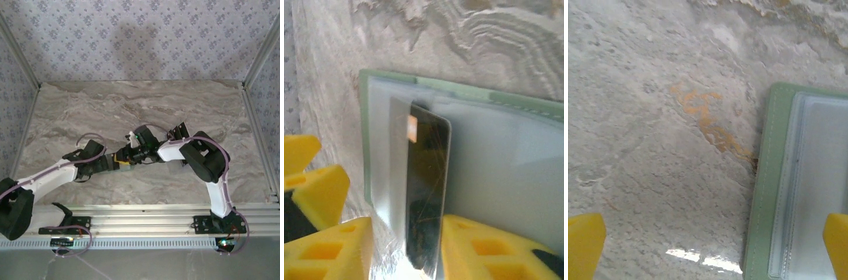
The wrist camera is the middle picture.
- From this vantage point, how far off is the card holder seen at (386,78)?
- The card holder seen at (386,78) appears at a camera distance of 14.1 centimeters.
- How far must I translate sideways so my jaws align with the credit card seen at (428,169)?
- The left-right offset of the credit card seen at (428,169) with respect to the end effector is 1.0 centimeters right.
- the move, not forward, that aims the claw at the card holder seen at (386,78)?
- To face the card holder seen at (386,78) head-on, the hand should translate 1.2 centimeters left and 4.6 centimeters up.
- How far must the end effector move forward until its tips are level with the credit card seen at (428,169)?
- The forward distance from the fingertips along the gripper's pointing direction to the credit card seen at (428,169) is 2.0 centimeters.
